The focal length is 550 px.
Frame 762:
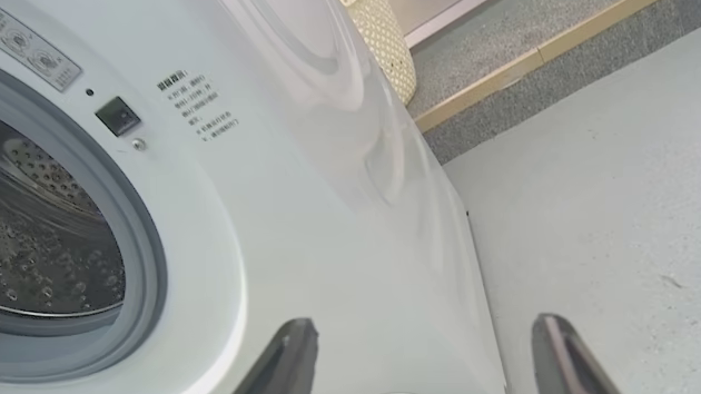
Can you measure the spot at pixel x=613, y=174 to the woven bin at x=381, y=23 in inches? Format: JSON {"answer_in": 19.2}
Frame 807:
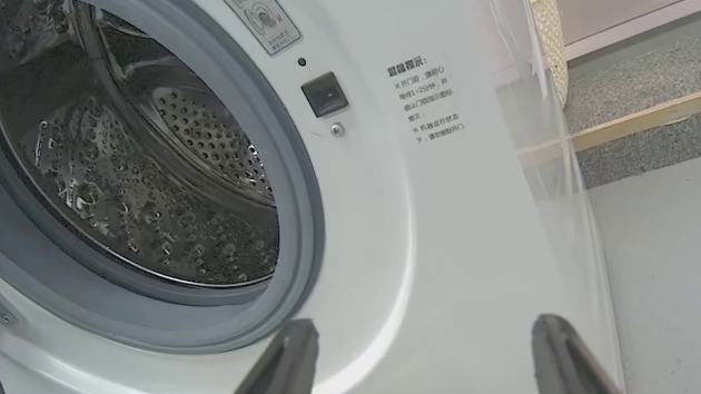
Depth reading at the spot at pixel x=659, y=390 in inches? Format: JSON {"answer_in": 22.0}
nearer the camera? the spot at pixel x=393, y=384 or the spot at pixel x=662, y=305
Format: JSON {"answer": "spot at pixel x=393, y=384"}
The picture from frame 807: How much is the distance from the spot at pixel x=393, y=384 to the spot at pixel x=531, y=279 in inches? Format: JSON {"answer_in": 6.3}
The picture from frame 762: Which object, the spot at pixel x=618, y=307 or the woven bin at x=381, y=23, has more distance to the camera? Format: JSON {"answer": "woven bin at x=381, y=23"}
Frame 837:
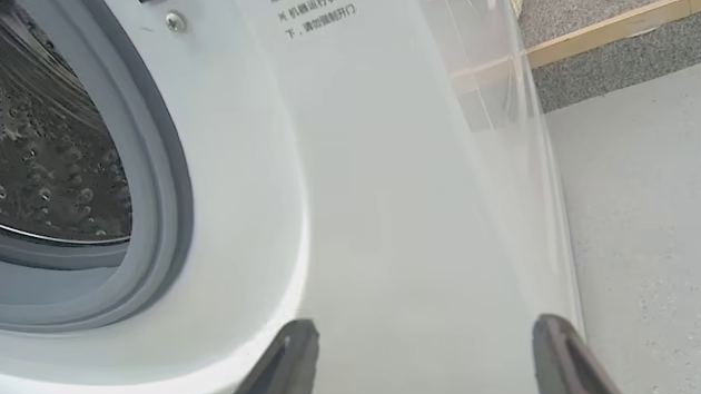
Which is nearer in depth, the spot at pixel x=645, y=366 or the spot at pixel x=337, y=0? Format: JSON {"answer": "spot at pixel x=337, y=0"}
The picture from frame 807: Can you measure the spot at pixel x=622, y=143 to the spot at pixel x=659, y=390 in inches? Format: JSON {"answer_in": 18.0}
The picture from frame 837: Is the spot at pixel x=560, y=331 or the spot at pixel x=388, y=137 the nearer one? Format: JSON {"answer": "spot at pixel x=560, y=331"}
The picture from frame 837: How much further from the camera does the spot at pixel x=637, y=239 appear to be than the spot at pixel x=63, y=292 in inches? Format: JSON {"answer_in": 7.4}
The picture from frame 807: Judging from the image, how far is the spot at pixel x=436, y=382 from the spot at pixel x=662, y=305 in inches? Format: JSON {"answer_in": 15.8}
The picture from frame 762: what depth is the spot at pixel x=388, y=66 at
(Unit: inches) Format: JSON {"answer_in": 40.3}
